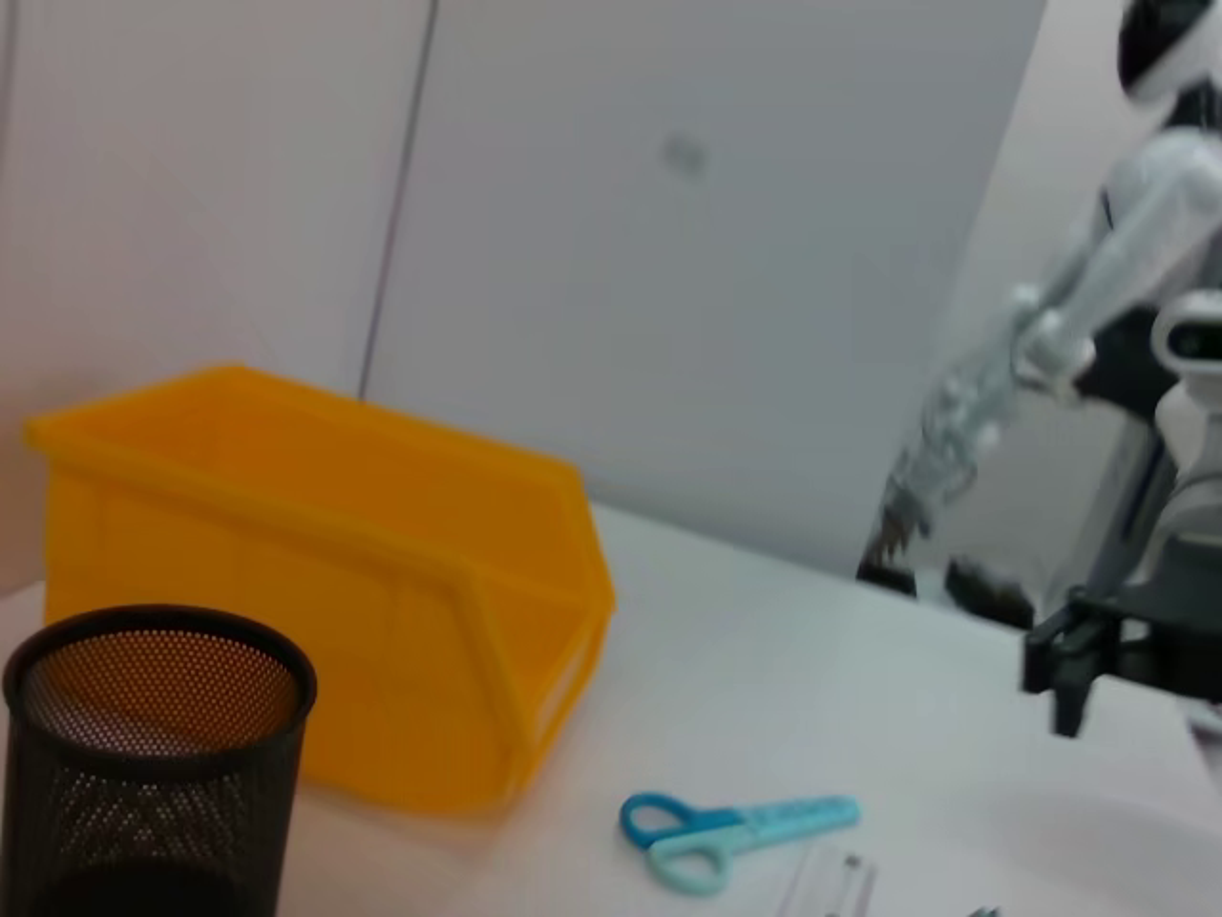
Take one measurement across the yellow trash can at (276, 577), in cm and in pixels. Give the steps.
True span: about 23.8 cm
Edges: (45, 509), (595, 671)
Span in the image = sqrt((595 - 45)^2 + (671 - 509)^2) = 573 px
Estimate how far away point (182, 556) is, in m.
0.437
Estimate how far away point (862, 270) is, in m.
0.784
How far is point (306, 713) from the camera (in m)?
0.327
